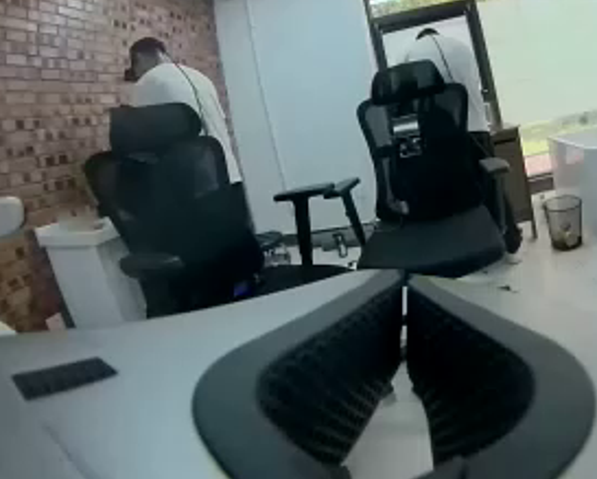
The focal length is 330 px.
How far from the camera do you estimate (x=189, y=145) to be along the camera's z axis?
1.290 meters

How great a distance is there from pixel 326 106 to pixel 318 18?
2.479 feet

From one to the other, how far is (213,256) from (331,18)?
2.164 meters

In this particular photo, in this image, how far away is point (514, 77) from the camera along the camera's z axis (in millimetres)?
2117

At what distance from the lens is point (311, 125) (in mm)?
2726

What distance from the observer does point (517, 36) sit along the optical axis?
1.965 m

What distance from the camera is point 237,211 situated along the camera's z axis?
1346 mm

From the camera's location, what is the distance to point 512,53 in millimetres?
2042

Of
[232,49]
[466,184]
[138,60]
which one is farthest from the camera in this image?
[232,49]

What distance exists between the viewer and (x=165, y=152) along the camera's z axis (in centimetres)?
122.7

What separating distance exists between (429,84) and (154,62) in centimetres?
137.4

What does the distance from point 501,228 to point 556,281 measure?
673mm

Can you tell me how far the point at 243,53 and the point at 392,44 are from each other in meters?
1.355

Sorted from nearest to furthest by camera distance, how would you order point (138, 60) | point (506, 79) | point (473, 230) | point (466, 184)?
1. point (473, 230)
2. point (466, 184)
3. point (138, 60)
4. point (506, 79)

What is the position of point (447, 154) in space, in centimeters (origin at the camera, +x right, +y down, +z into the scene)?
(62.2, -33.8, 128.2)

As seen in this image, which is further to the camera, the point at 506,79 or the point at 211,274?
the point at 506,79

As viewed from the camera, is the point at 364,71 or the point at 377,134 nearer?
the point at 377,134

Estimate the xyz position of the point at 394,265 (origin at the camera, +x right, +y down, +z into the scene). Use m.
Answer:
(0.305, 0.096, 1.095)

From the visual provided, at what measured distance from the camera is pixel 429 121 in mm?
1287

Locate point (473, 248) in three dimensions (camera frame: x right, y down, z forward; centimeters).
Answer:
(54.4, 5.7, 99.2)

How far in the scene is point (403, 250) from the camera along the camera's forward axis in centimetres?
116.5

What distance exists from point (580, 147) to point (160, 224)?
2055 millimetres

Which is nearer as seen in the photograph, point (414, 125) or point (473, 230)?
point (473, 230)
